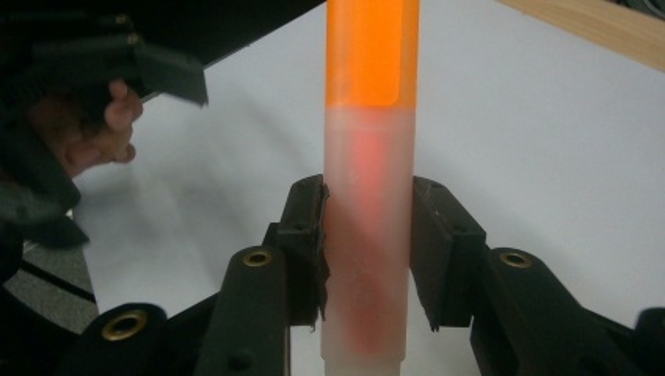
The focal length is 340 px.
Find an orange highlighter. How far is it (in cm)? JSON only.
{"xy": [372, 25], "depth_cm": 7.7}
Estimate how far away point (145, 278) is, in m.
0.28
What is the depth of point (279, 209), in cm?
29.0
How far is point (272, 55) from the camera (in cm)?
40.2
